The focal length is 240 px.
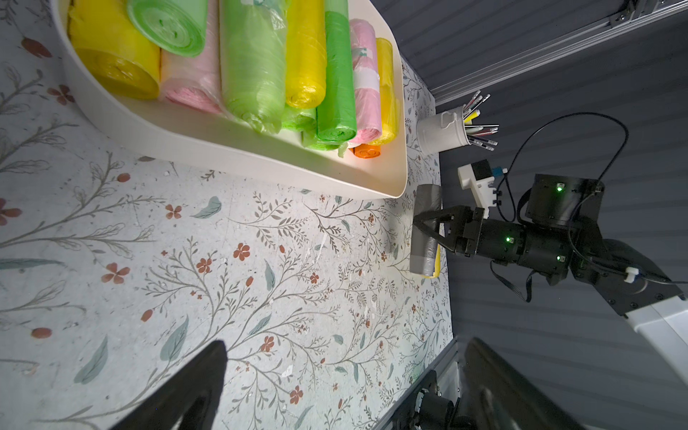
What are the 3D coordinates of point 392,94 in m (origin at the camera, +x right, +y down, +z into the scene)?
(0.068, -0.158, 0.338)

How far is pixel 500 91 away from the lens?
2.309ft

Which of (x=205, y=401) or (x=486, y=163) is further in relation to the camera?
(x=486, y=163)

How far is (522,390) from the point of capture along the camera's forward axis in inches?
2.66

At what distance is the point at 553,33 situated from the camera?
0.59 meters

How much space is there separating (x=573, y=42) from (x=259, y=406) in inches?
36.97

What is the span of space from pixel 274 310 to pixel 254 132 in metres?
0.18

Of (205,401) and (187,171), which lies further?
(187,171)

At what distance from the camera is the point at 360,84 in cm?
28.9

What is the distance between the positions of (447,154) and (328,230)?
60.9 cm

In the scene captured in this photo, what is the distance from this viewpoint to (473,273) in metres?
0.72

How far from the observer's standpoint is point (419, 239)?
15.86 inches

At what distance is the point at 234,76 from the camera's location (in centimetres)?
17.7

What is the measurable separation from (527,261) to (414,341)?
28.9 cm

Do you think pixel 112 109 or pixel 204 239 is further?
pixel 204 239

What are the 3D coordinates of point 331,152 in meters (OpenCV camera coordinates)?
(-0.018, -0.086, 0.356)

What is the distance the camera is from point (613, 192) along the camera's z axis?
0.55 metres

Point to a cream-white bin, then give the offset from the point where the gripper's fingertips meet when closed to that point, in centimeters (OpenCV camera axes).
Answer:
[223, 148], offset (-7.9, -9.1, 6.3)
